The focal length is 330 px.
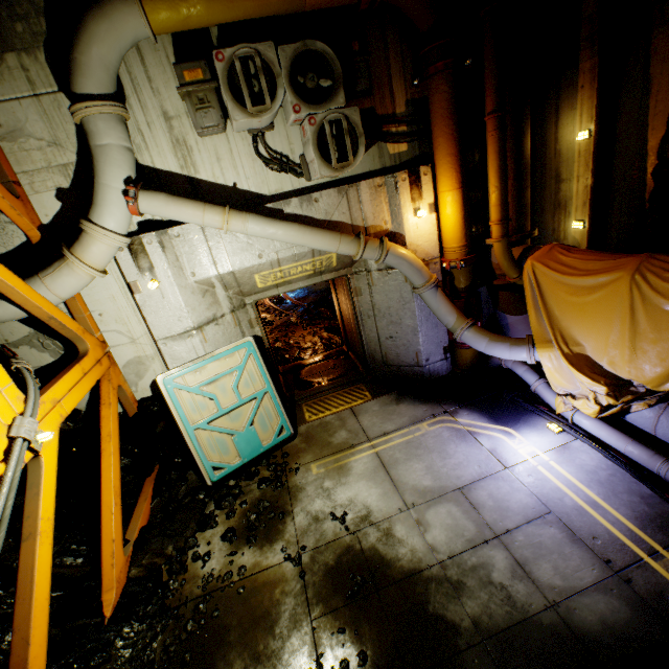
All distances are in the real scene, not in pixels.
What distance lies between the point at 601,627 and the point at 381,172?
6318 millimetres

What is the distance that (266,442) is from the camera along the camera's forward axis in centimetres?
588

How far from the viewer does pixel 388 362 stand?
23.5 feet

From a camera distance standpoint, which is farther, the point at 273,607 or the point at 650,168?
the point at 650,168

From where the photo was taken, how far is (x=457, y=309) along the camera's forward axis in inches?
234

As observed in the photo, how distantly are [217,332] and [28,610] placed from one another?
3.84m

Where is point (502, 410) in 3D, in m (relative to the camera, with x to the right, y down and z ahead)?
(2.87, 1.30, 5.73)

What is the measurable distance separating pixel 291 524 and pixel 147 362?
3644 mm

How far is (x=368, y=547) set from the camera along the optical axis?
409 centimetres

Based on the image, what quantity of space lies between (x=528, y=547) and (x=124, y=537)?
5.23m

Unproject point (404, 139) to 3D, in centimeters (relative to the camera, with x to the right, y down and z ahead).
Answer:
(119, -335, 574)

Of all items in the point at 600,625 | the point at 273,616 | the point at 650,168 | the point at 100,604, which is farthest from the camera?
the point at 650,168

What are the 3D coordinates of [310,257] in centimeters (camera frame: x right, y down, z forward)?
(-41, -134, 584)

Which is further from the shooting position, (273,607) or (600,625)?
(273,607)

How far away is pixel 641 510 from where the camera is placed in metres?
3.77

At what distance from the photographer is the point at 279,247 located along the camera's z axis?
18.1ft

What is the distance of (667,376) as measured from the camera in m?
3.92

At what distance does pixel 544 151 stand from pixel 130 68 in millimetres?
6677

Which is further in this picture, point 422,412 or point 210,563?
point 422,412

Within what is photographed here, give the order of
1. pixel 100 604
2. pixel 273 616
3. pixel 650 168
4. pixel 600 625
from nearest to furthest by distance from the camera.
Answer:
pixel 600 625 → pixel 273 616 → pixel 100 604 → pixel 650 168

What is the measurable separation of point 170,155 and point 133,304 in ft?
7.90

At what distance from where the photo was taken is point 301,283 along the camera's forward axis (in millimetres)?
6359

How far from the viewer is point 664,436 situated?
164 inches
